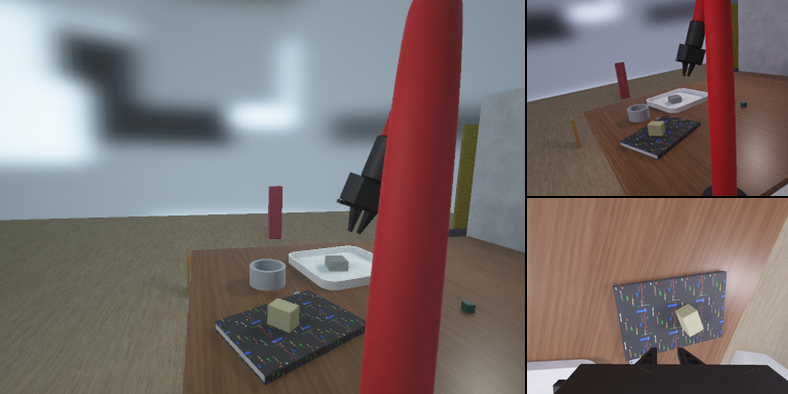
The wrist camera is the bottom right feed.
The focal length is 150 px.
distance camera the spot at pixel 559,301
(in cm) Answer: Approx. 27.6 cm.
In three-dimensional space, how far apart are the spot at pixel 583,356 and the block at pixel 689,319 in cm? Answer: Approx. 22.9 cm.
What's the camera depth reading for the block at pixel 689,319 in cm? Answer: Approx. 30.1 cm.
